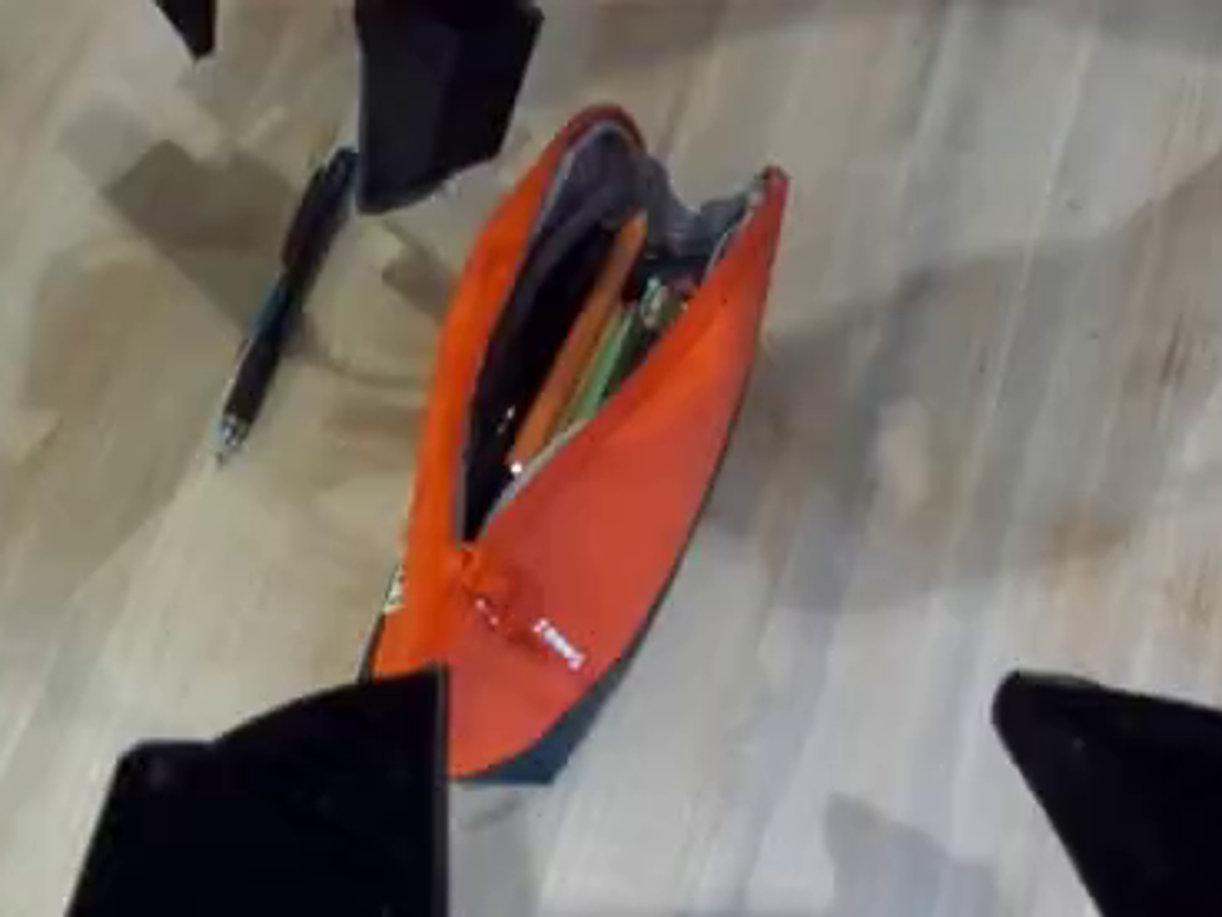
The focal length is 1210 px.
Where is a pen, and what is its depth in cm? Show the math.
Position in the image: (317, 220)
Opposite edges: (221, 461), (347, 147)
Span in pixels = √((347 - 221)² + (461 - 147)²) = 338 px
True span ≈ 14.4 cm
Distance from the camera = focal length × true span / span in pixels = 1210 × 14.4 / 338 = 51.6 cm
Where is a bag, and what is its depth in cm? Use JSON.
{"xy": [552, 526], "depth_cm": 35.5}
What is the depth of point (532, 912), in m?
0.403
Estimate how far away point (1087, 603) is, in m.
0.413
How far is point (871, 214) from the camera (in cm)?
47.1
